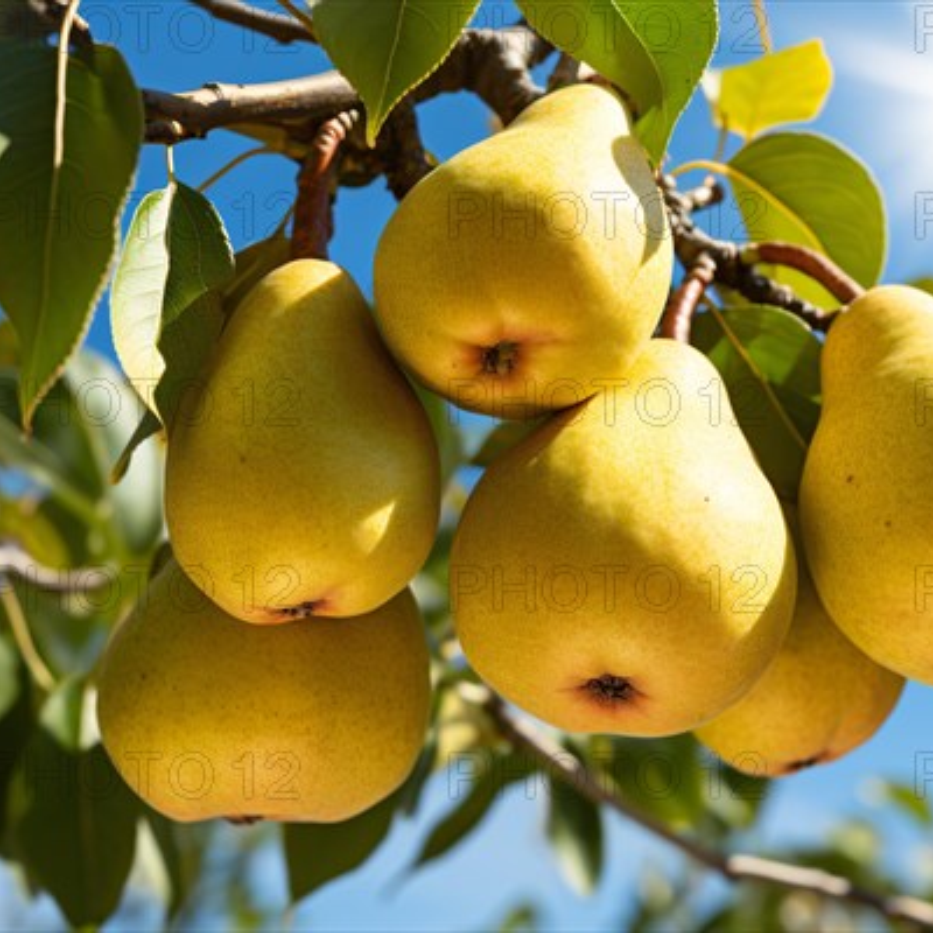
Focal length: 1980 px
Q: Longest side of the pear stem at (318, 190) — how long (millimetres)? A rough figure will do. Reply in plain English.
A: It comes to about 32 millimetres.
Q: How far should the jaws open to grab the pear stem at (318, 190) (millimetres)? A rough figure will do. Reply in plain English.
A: Something like 8 millimetres.
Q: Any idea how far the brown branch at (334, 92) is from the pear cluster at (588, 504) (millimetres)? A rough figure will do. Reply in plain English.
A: I get 119 millimetres.
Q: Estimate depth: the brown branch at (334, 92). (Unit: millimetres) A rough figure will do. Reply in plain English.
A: 439 millimetres or so.
